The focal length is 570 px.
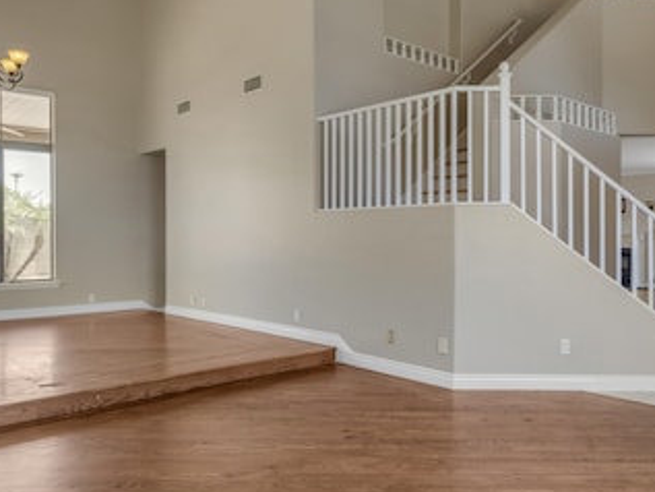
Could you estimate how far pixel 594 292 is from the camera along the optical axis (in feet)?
13.7

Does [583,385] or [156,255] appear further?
[156,255]

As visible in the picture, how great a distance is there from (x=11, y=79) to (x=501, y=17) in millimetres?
6295

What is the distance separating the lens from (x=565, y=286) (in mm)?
4209

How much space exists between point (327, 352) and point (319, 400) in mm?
1036

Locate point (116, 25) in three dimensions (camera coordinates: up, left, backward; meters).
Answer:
(3.02, 2.80, -8.27)

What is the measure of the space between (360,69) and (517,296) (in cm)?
289

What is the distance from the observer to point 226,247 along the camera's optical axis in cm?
687

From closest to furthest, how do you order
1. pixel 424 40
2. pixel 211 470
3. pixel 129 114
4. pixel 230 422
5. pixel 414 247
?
pixel 211 470, pixel 230 422, pixel 414 247, pixel 424 40, pixel 129 114

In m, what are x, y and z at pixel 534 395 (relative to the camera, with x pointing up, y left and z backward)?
(-1.12, -1.56, -4.13)

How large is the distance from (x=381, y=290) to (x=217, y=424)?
5.87 feet

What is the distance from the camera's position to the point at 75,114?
26.5 ft

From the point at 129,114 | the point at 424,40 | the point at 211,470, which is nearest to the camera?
the point at 211,470

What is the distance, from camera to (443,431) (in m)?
3.49

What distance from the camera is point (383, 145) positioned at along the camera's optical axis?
519 cm

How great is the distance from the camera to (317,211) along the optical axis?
550 centimetres

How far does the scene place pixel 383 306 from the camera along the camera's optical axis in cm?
494

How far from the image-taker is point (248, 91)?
6.40 meters

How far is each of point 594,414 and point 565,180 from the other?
2833mm

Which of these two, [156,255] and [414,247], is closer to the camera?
[414,247]

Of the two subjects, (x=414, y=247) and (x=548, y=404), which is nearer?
(x=548, y=404)

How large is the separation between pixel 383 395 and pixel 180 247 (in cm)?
430

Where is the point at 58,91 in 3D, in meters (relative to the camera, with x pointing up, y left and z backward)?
(2.00, 3.40, -7.95)
